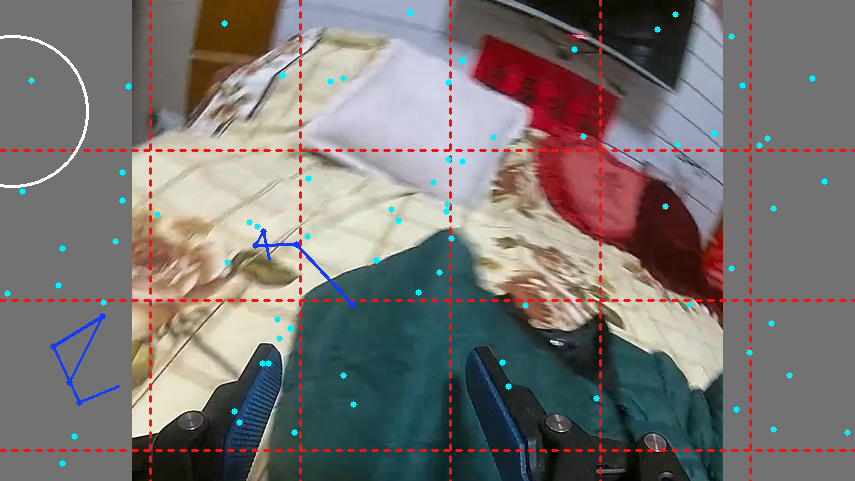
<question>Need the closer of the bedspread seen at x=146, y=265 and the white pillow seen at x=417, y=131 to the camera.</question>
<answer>the bedspread</answer>
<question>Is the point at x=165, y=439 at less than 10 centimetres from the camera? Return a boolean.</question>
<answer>true</answer>
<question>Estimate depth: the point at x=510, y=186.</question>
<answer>95.2 centimetres</answer>
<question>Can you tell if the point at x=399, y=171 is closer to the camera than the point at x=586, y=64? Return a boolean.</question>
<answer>true</answer>
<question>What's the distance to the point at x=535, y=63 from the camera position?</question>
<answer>98.7 centimetres</answer>
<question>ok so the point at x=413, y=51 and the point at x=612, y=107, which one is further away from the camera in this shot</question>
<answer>the point at x=612, y=107</answer>
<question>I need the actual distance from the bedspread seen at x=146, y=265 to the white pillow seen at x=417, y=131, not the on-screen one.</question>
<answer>56.2 centimetres</answer>
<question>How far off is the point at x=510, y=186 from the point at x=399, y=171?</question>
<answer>37.6 centimetres</answer>
